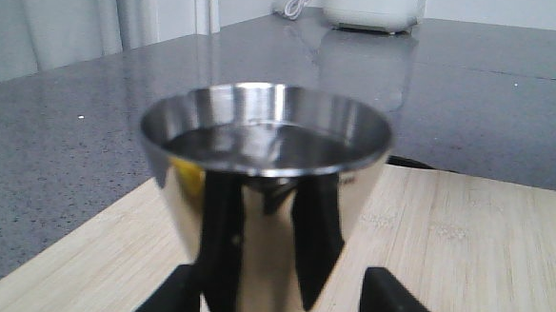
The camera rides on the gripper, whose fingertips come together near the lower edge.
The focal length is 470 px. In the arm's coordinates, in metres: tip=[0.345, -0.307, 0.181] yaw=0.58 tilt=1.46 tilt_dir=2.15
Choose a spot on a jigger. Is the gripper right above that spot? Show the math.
Jigger: pixel (258, 224)
Spot straight below the gripper: (281, 297)
Offset right in the picture ~ -0.003 m
Offset up in the picture ~ -0.029 m (measured parallel to the ground, though from here the point appears above the landing spot)
Picture right, in the arm's axes = (cos(yaw), sin(yaw)) = (cos(0.58), sin(0.58)) = (0.836, 0.548)
Picture up, in the arm's axes = (-sin(yaw), cos(yaw)) = (-0.548, 0.836)
Move = offset right * picture right + offset up * picture up = -0.003 * (0.836, 0.548) + (-0.029) * (-0.548, 0.836) = (0.013, -0.026) m
Target = tip + move = (0.345, -0.307) + (0.013, -0.026) = (0.358, -0.333) m
Length of the move = sqrt(0.013**2 + (-0.026)**2) = 0.029 m
Lined up (within 0.02 m)? 0.029 >= 0.02, so no
